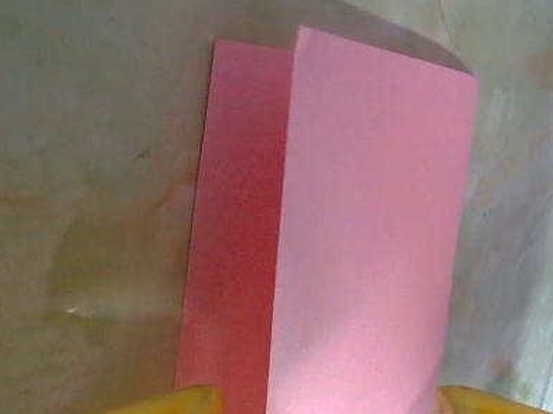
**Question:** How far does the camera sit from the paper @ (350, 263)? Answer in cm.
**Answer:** About 9.9 centimetres

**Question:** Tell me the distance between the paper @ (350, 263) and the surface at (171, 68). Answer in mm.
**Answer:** About 45 millimetres

